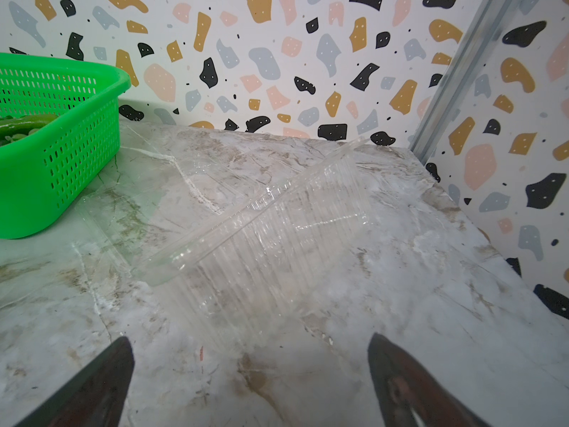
Distance from the jaw tips to the pepper at (5, 128) along the approach axis? -> ~226 millimeters
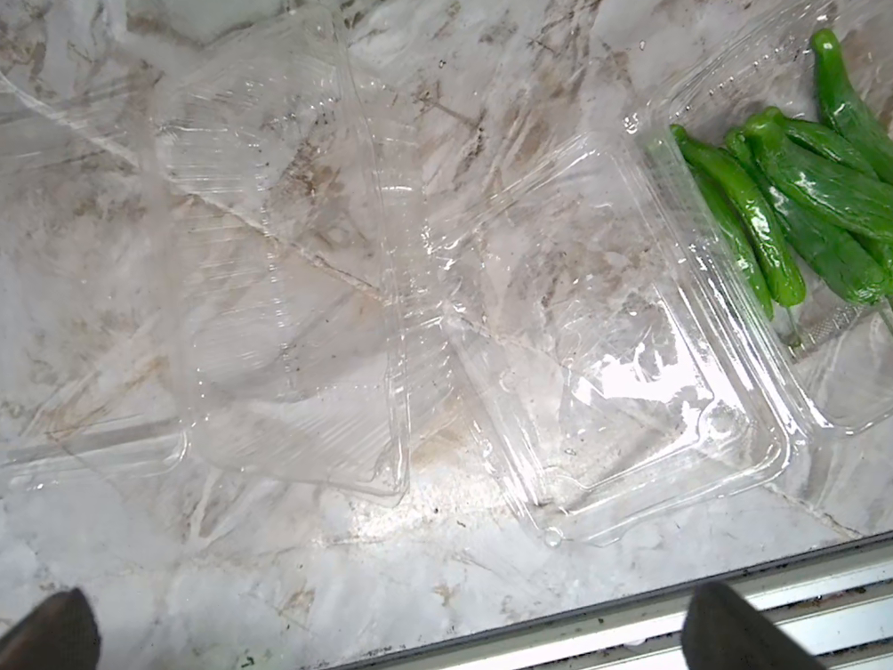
Distance from the jaw tips to the pepper at (708, 158) along the approach axis? -> ~231 millimeters
